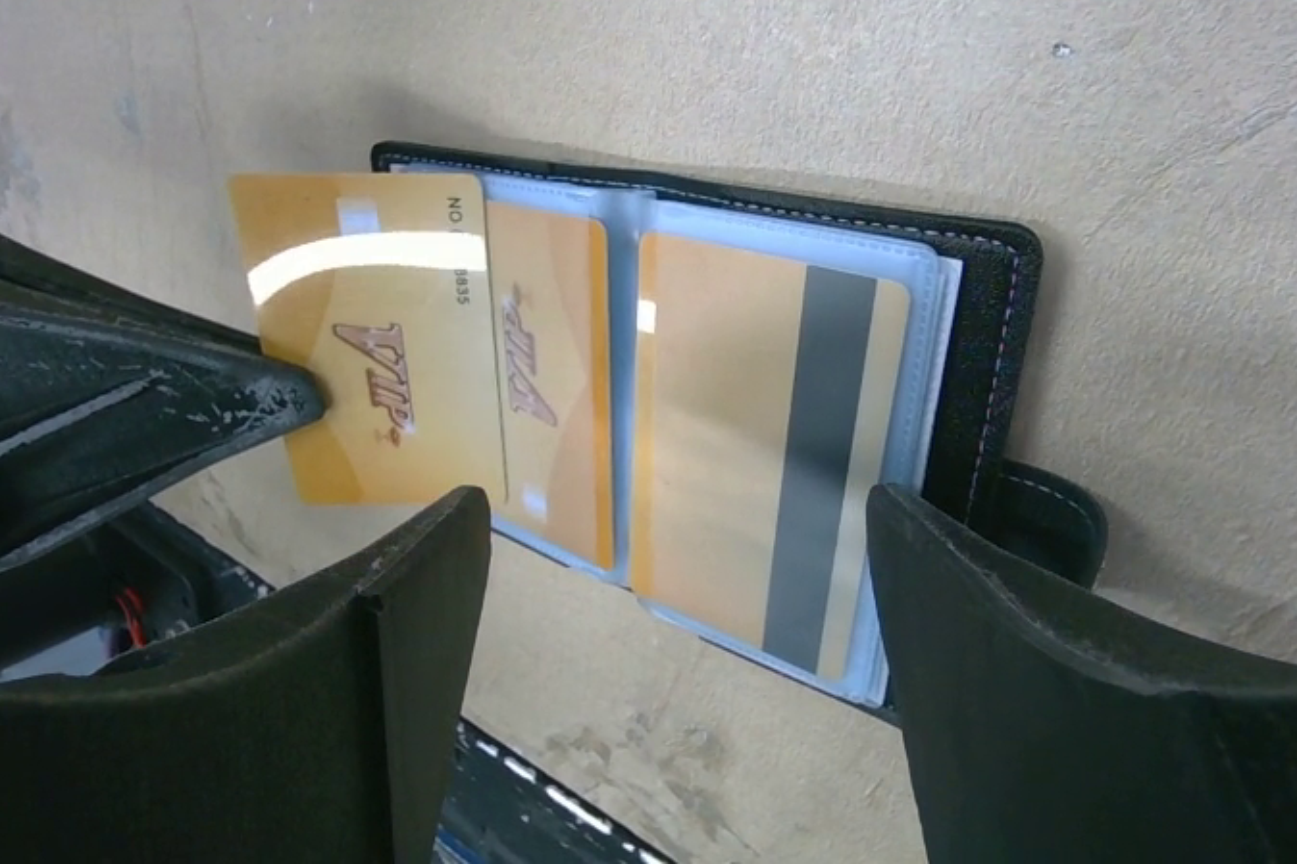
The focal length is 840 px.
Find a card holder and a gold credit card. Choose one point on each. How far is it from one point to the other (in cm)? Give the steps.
Card holder: pixel (841, 262), depth ~ 14.5 cm
Gold credit card: pixel (366, 243), depth ~ 18.6 cm
Difference in the image plane ~ 9.9 cm
Depth difference = 18.6 - 14.5 = 4.1 cm
Straight-line distance = sqrt(difference in the image plane**2 + depth difference**2) = sqrt(9.9**2 + 4.1**2) = 10.7 cm
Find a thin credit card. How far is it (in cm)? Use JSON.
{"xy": [768, 333], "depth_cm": 15.8}
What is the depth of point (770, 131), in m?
0.15
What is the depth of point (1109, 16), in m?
0.12
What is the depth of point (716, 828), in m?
0.23
